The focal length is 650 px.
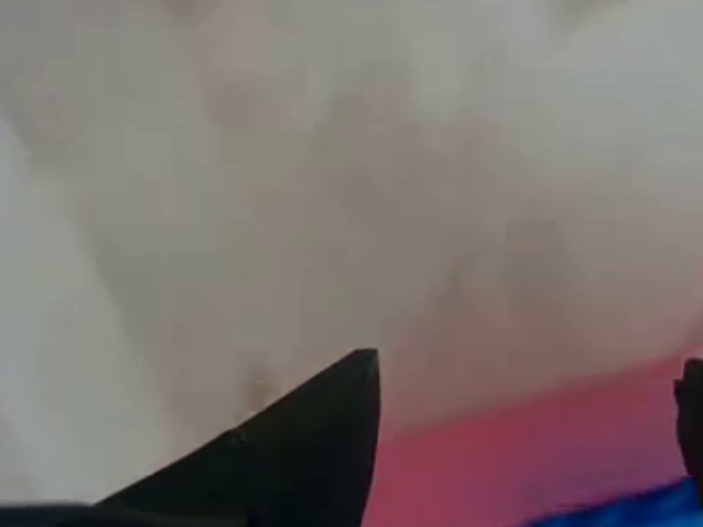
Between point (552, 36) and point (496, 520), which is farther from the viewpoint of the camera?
point (496, 520)

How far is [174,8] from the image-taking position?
177 mm

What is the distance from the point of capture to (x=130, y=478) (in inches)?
8.00

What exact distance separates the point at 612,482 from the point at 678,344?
47mm

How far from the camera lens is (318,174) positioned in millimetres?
181

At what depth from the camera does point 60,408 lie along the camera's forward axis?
0.20 metres

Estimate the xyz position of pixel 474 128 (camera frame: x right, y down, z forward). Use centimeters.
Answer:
(3.4, -3.7, 17.4)

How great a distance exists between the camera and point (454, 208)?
0.18 meters

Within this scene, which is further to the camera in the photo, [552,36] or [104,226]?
[104,226]

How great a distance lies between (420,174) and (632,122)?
0.198 ft

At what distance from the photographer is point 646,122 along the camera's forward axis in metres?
0.17

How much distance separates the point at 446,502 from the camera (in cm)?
19.3

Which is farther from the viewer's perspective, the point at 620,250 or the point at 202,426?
the point at 202,426

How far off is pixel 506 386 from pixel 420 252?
0.154ft

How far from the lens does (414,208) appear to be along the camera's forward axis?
17.9 cm

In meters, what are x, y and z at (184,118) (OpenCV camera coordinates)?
(-0.044, -0.039, 0.182)

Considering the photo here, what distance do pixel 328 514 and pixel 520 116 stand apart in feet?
0.41

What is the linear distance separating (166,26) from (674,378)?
172 mm

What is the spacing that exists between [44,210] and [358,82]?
92 millimetres

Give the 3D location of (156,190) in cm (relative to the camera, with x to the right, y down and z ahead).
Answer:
(-5.2, -2.0, 18.7)

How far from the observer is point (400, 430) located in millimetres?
191
